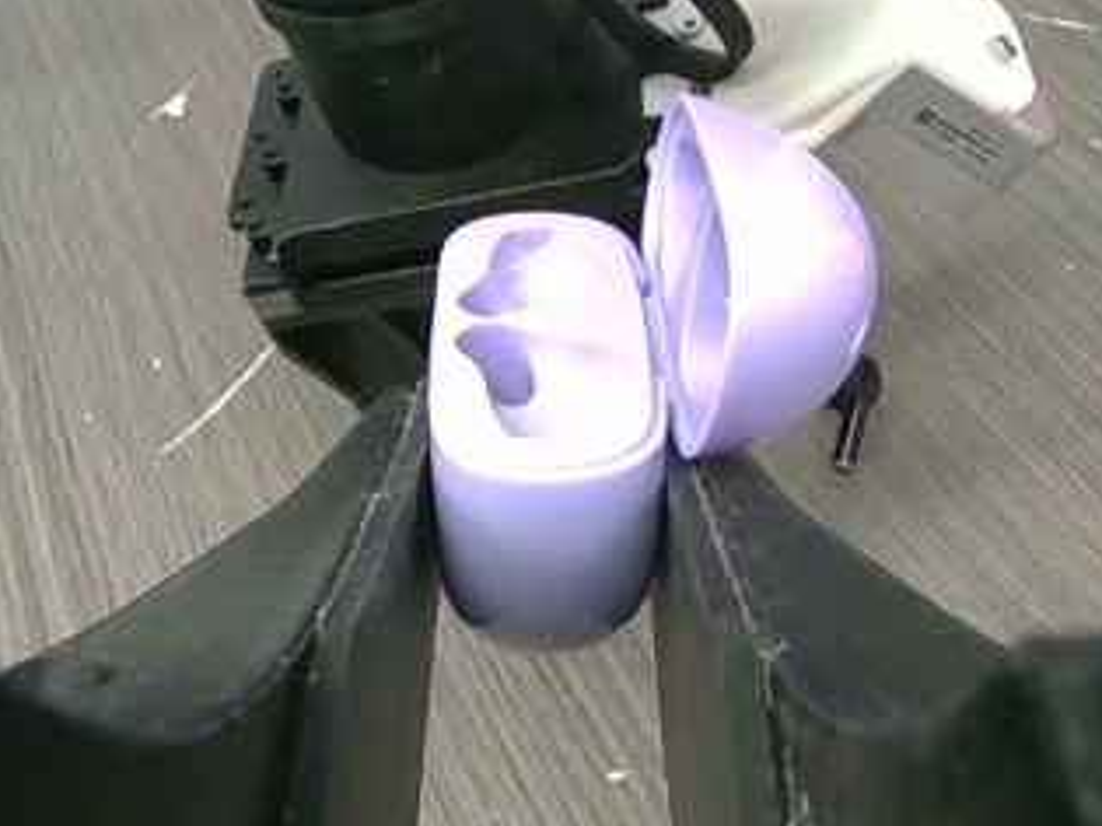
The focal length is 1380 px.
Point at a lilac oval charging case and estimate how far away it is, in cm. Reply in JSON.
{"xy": [589, 355], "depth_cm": 12.2}
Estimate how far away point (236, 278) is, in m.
0.39
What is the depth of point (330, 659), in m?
0.08
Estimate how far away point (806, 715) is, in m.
0.06
